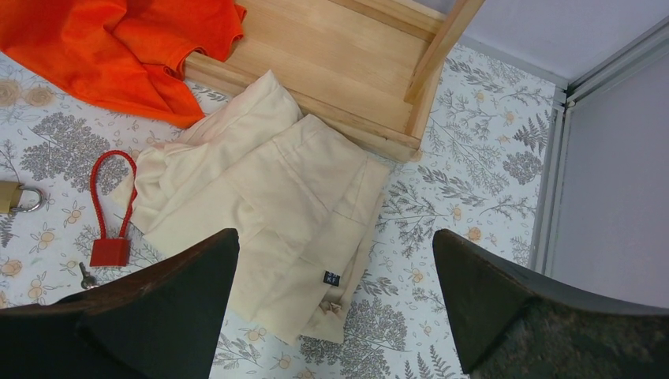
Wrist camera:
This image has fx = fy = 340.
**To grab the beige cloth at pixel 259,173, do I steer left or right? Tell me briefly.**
Left!

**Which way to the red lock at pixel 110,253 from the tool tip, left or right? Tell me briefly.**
I'm going with left.

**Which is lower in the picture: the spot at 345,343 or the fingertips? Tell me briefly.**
The spot at 345,343 is lower in the picture.

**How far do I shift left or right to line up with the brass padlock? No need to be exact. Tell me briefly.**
Something like 37 centimetres left.

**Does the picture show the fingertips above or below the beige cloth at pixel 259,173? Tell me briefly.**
The fingertips appear below the beige cloth at pixel 259,173 in the picture.

